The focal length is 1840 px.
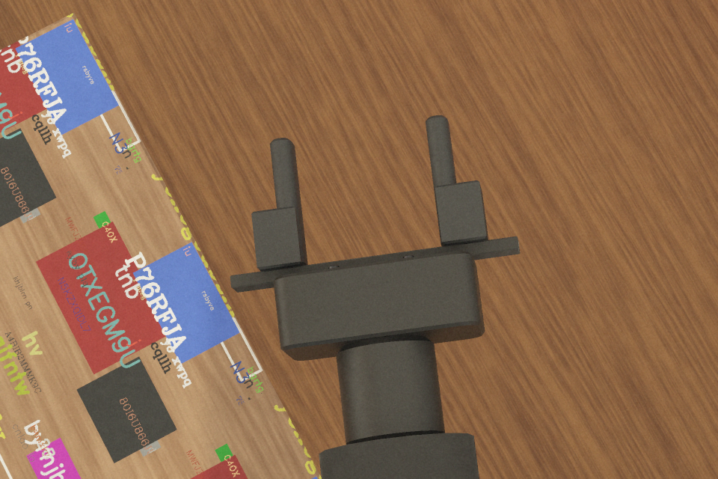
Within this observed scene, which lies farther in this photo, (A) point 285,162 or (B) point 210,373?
(B) point 210,373

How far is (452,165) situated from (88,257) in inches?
13.53

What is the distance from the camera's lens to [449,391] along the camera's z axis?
2.00m

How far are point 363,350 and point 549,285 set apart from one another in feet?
4.00

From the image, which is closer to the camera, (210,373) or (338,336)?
(338,336)

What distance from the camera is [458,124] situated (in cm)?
205.3

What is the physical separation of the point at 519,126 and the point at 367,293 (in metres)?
1.25

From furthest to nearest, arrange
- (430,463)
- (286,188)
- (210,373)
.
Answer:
(210,373) > (286,188) > (430,463)

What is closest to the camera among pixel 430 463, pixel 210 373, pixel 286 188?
pixel 430 463

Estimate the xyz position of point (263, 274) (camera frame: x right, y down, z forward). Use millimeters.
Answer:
(-44, 16, 844)

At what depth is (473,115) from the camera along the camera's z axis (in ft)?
6.74

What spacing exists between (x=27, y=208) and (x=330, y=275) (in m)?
0.35

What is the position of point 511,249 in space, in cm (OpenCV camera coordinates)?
(6.9, 0.5, 83.3)

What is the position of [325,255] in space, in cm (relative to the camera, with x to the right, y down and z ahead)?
(-3.7, 1.8, 202.5)

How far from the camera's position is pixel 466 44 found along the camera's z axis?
6.796 feet

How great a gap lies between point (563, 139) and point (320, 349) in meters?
1.25

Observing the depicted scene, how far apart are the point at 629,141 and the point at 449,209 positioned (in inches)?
49.04

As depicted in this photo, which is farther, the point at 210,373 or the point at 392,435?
the point at 210,373

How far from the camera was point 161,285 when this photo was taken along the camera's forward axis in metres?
1.11

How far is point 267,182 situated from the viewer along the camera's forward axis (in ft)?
6.70

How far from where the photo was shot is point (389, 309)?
818 millimetres

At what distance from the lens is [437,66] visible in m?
2.07

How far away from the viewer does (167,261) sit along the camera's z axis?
111.4cm
